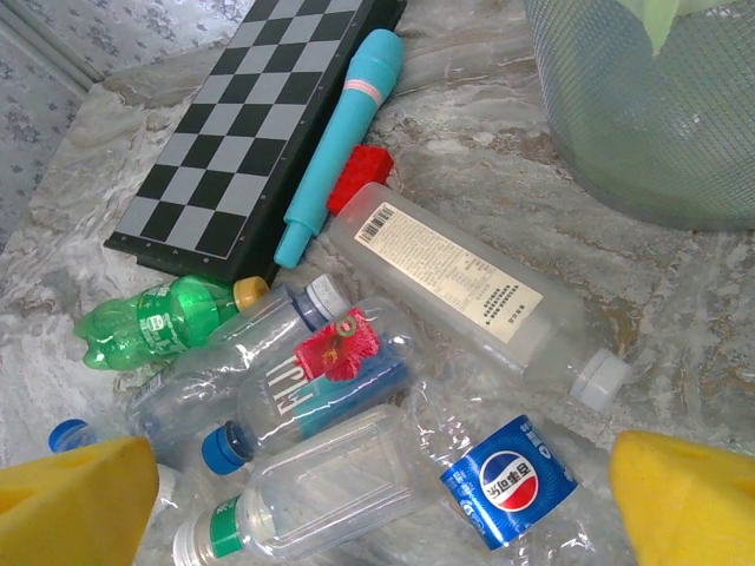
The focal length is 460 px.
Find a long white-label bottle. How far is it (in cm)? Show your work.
Pixel: (472, 277)
Opposite edges: (342, 211), (623, 382)
Apparent span = √((623 − 342)² + (382 − 211)²) = 329 px
Real span ≈ 20.1 cm
Distance = focal length × real span ÷ apparent span = 460 × 20.1 ÷ 329 = 28.1 cm
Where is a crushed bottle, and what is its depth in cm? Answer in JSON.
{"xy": [510, 481], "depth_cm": 21.4}
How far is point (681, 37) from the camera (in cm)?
16.2
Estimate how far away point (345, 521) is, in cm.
23.9
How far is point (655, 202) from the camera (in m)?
0.27
